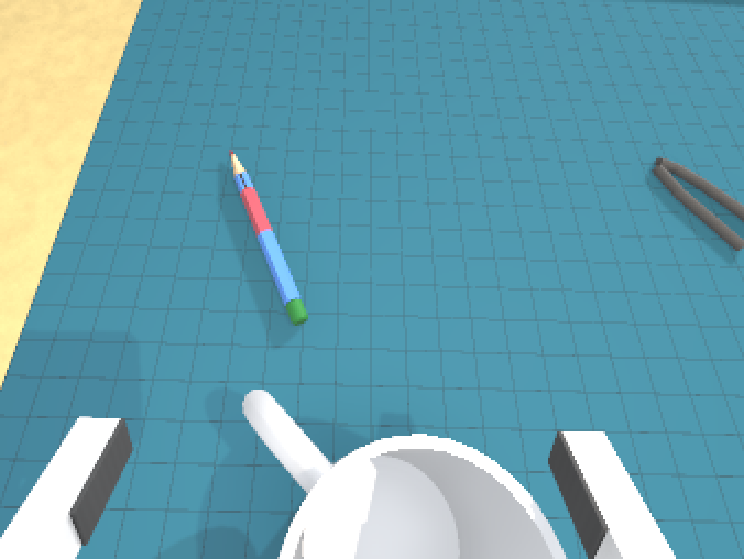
does the gripper need to shift left to line up with the pencil
Yes
How should the jaws travel relative to themselves to get to the mug (millimetres)? Count right and down and forward as positive.
[28, 100, 28]
Can you tell me the distance from the gripper's fingers to the point at (456,392) (millimetres)?
119
Tell me whether the point at (241,491) is left or right of the end effector.
left
Give me the fingertip distance to the point at (144,9). I need it in millimetres.
344
